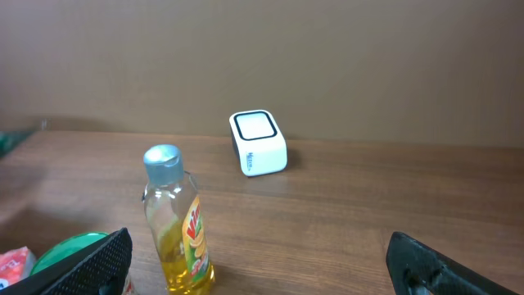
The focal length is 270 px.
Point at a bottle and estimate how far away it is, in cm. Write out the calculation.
Pixel: (172, 201)
Edge pixels: (150, 226), (201, 216)
Span in pixels = √((201 − 150)² + (226 − 216)²) = 52 px
Physical span ≈ 4.4 cm
Distance = focal length × physical span / span in pixels = 270 × 4.4 / 52 = 22.8 cm
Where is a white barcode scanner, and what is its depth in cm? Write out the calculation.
Pixel: (259, 142)
Edge pixels: (233, 146), (282, 137)
Span in pixels = √((282 − 233)² + (146 − 137)²) = 50 px
Physical span ≈ 9.3 cm
Distance = focal length × physical span / span in pixels = 270 × 9.3 / 50 = 50.2 cm
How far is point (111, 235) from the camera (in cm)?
8.5
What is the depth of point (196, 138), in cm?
66.8
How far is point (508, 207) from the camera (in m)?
0.382
